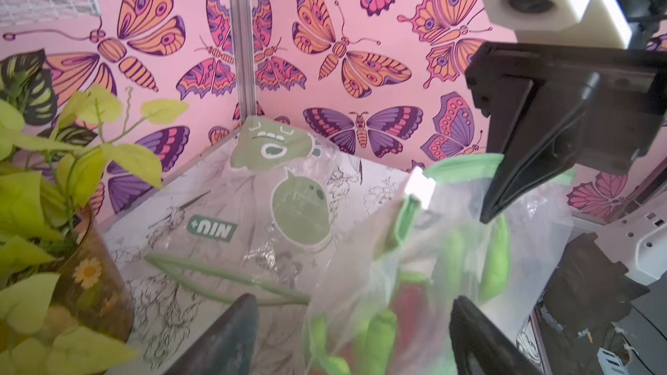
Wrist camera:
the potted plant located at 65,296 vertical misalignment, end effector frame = Down 12.3 centimeters.
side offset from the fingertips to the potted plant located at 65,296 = Left 26.9 centimeters.
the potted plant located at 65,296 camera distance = 23.8 centimeters.
